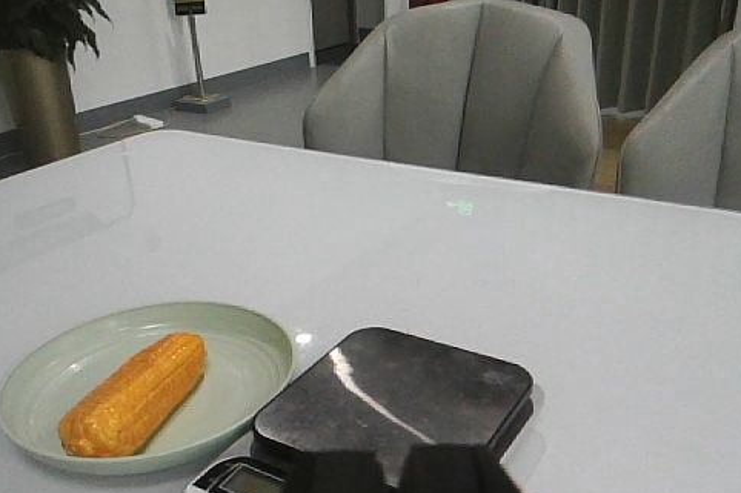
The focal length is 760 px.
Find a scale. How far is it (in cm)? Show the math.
Position in the image: (389, 401)
Opposite edges: (200, 473), (514, 364)
Size in the image = √((514 − 200)² + (473 − 364)²) = 332 px
Actual size ≈ 20.8 cm
Depth = focal length × actual size / size in the image = 760 × 20.8 / 332 = 47.6 cm
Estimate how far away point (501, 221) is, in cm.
82.0
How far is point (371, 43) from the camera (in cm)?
124.9
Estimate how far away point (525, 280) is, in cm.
69.4
